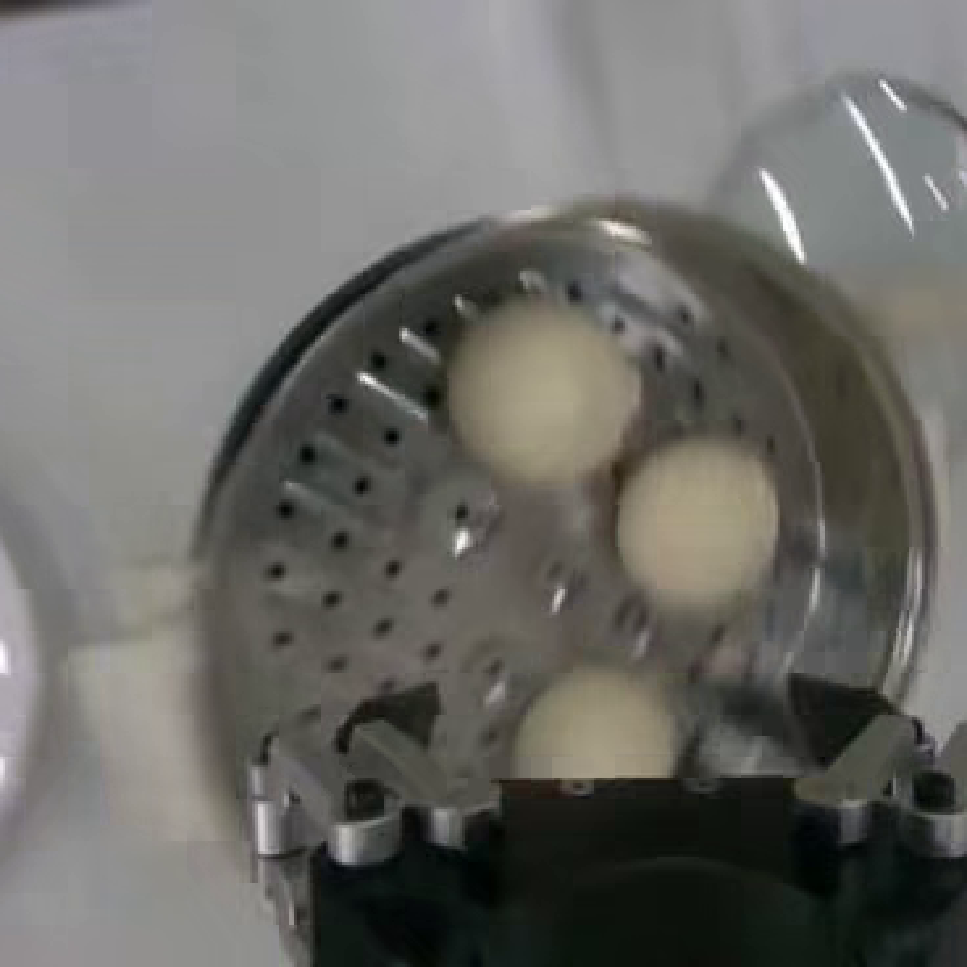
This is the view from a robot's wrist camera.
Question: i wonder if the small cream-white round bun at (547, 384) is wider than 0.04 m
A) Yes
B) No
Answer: A) Yes

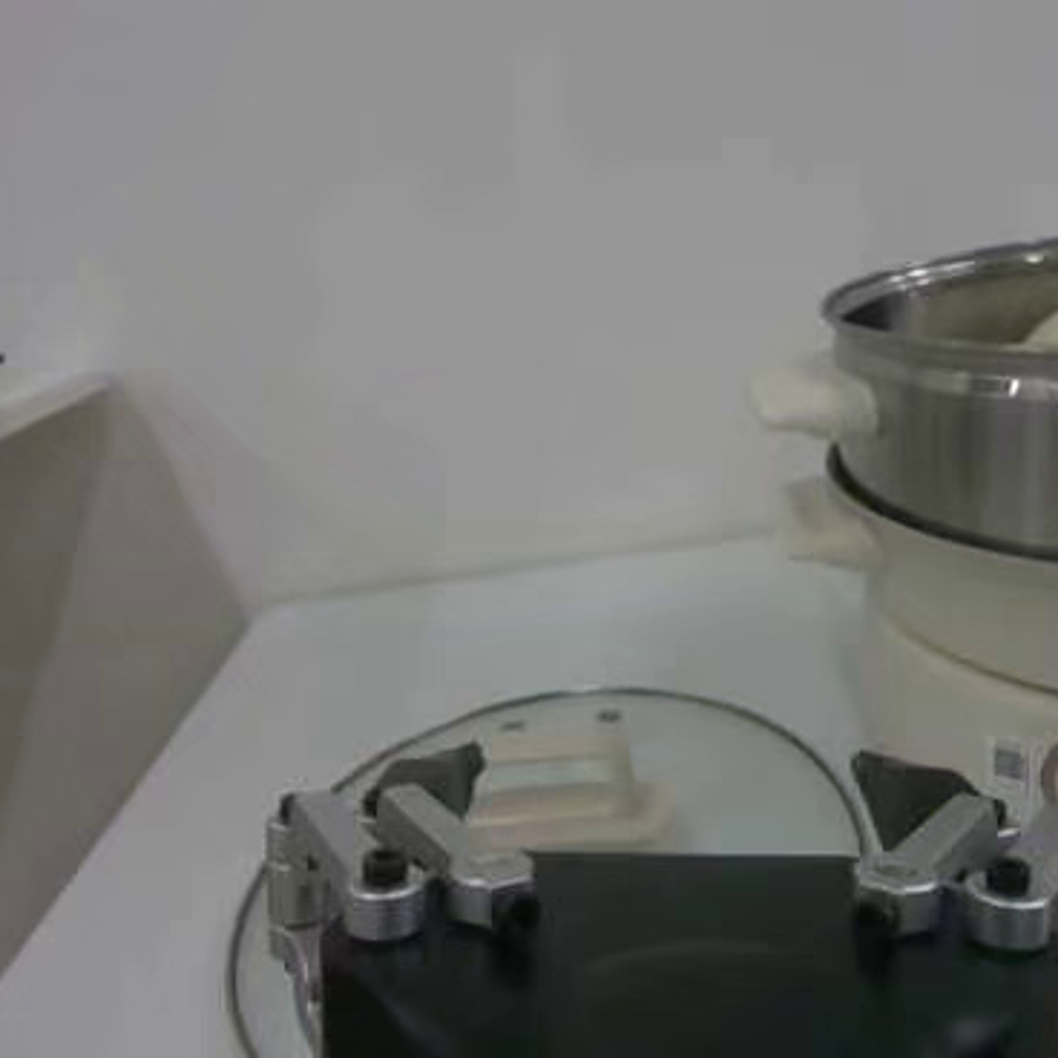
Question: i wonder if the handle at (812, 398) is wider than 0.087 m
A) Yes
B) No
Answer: B) No

